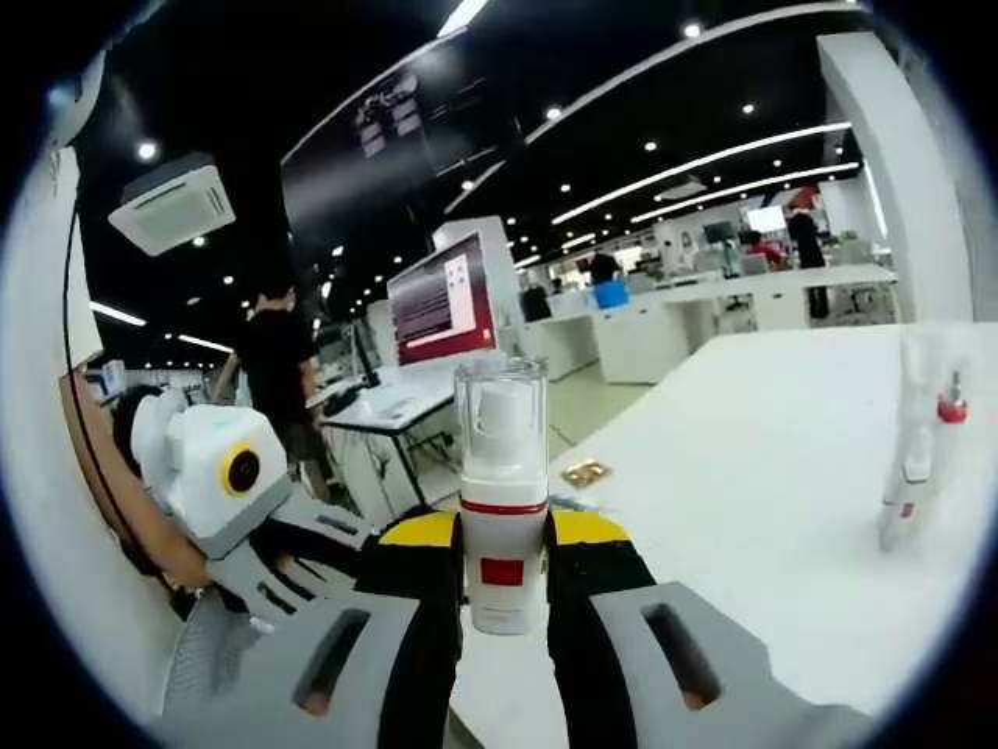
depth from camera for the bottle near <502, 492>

9.3 centimetres

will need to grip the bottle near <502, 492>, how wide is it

2.7 centimetres

